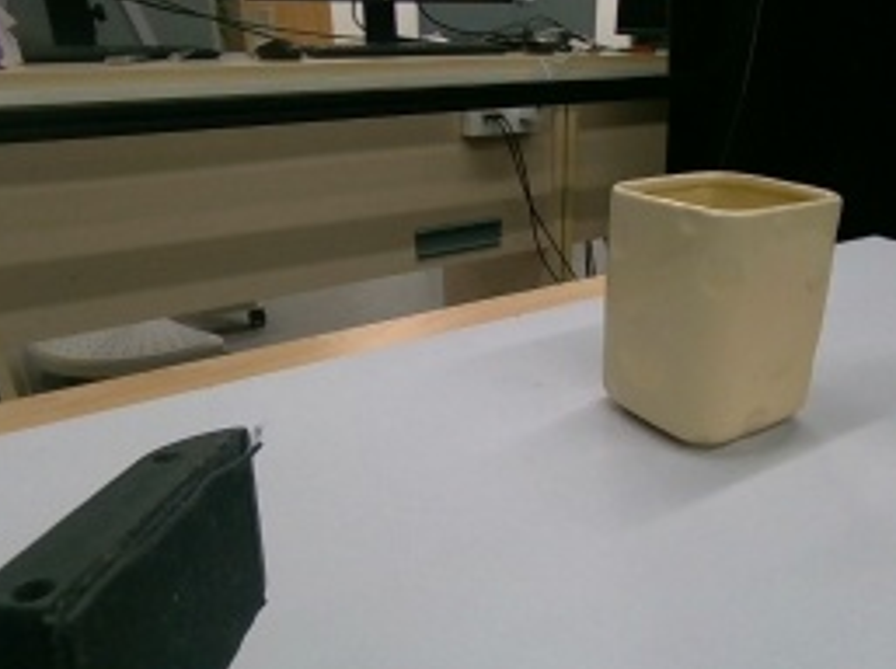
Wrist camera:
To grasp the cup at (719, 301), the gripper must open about 10 centimetres.
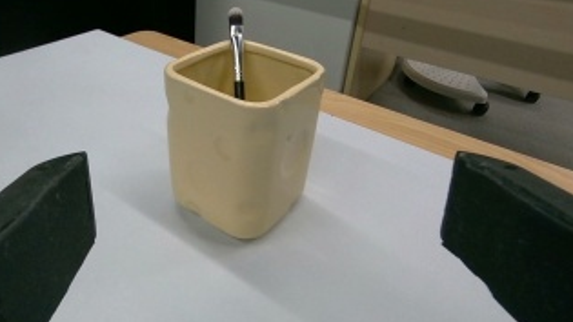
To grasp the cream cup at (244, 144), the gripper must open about 10 centimetres.
